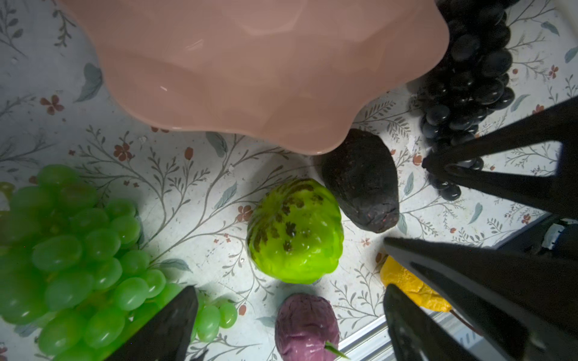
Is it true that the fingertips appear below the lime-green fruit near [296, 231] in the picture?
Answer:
Yes.
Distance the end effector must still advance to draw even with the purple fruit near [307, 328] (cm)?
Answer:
Approx. 3.4 centimeters.
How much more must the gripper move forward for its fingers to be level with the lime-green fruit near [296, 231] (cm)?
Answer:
Something like 3.6 centimeters.
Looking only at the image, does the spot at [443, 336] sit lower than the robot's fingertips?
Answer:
Yes.
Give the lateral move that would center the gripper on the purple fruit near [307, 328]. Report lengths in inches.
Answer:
Approximately 0.6 inches right.
